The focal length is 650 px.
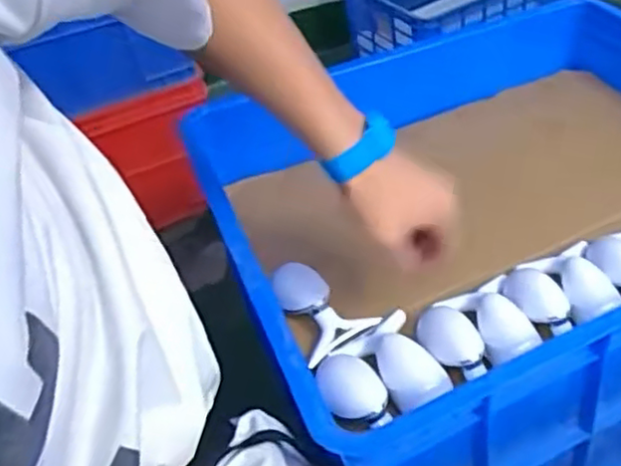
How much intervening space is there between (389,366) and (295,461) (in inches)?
5.28

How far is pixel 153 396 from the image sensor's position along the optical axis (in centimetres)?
36.4

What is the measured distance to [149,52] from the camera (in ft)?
4.43

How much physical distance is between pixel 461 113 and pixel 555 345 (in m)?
0.48

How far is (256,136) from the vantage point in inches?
33.11

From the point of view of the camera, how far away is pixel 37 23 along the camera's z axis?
272 mm

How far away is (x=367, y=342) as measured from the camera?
59.3 cm

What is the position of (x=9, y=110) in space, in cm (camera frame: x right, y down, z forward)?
(-9.4, -4.1, 23.4)

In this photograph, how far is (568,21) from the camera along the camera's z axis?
824mm

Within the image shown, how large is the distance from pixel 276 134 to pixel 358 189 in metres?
0.40

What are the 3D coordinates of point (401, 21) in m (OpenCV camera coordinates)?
(0.245, -0.563, 1.683)

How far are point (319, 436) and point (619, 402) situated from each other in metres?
0.29

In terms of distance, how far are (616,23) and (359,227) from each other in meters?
0.43

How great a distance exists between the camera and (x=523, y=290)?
1.907ft

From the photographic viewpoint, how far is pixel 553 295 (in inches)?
22.24

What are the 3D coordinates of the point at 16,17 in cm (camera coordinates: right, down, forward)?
(-10.3, -7.9, 25.8)

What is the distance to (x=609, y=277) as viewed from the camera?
0.58 m
